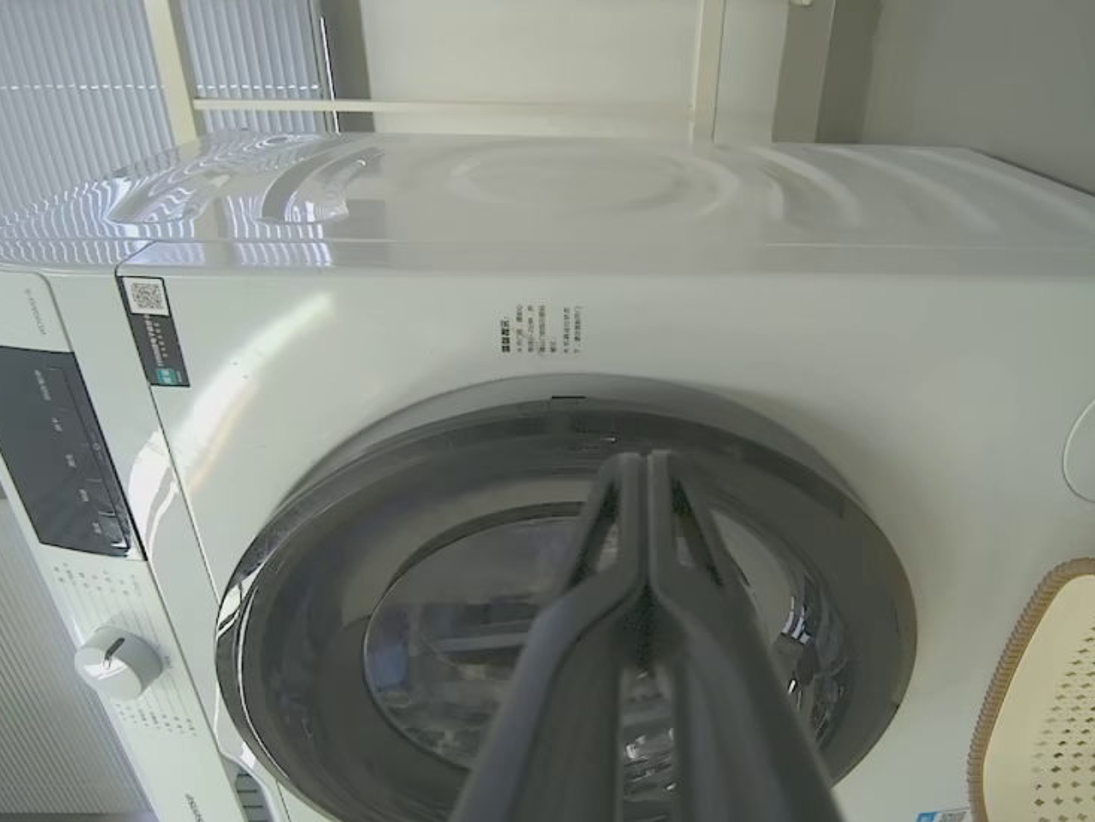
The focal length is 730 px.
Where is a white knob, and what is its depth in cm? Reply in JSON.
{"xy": [117, 661], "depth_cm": 43.3}
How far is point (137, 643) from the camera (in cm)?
44.2
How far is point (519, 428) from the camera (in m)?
0.361
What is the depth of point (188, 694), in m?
0.463
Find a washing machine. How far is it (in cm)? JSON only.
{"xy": [315, 345], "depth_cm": 37.4}
